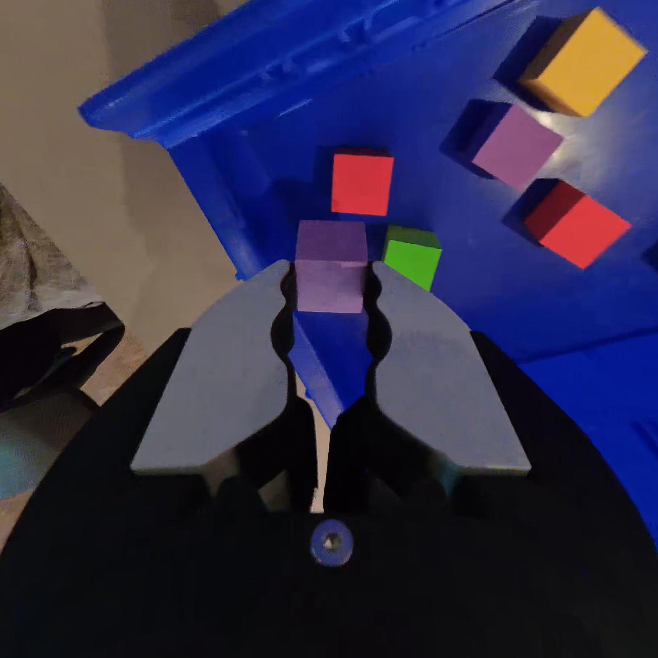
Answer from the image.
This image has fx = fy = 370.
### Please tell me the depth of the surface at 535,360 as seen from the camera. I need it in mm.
226 millimetres

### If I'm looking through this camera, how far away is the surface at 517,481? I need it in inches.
2.5 inches

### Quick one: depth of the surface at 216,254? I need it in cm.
21.0 centimetres

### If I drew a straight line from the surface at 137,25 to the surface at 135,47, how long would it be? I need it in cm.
0.9 centimetres

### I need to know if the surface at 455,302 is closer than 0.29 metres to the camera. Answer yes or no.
yes

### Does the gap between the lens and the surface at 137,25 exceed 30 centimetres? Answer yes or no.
no

